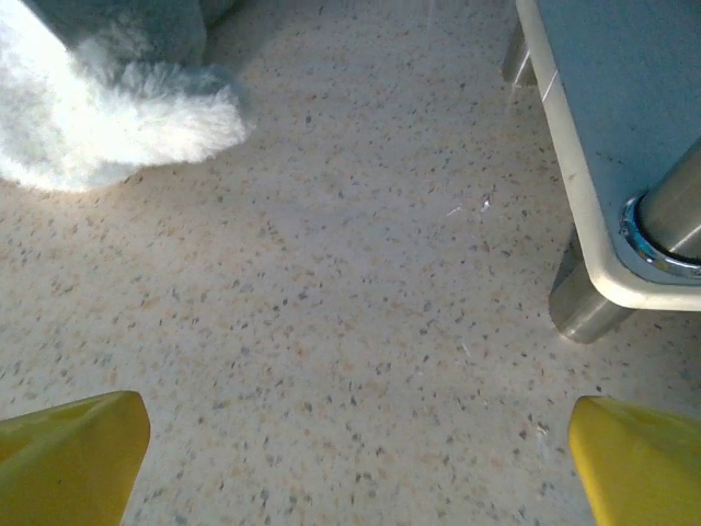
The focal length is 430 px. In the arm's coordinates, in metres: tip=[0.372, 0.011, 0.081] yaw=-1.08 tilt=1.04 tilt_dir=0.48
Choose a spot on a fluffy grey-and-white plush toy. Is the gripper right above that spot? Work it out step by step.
Fluffy grey-and-white plush toy: at (111, 95)
Going straight down, the gripper lands at: (353, 461)
Offset right in the image ≈ -0.090 m
Offset up in the image ≈ 0.112 m
Image right, in the arm's axes = (cos(yaw), sin(yaw)) = (cos(-1.08), sin(-1.08)) = (0.471, -0.882)
Image up, in the arm's axes = (-sin(yaw), cos(yaw)) = (0.882, 0.471)
Move = offset right × image right + offset up × image up = -0.090 × (0.471, -0.882) + 0.112 × (0.882, 0.471) = (0.056, 0.132) m
Goal = tip + move = (0.372, 0.011) + (0.056, 0.132) = (0.428, 0.143) m
Length of the move = √(0.056² + 0.132²) = 0.143 m
Lined up (within 0.02 m)? 0.143 ≥ 0.02, so no
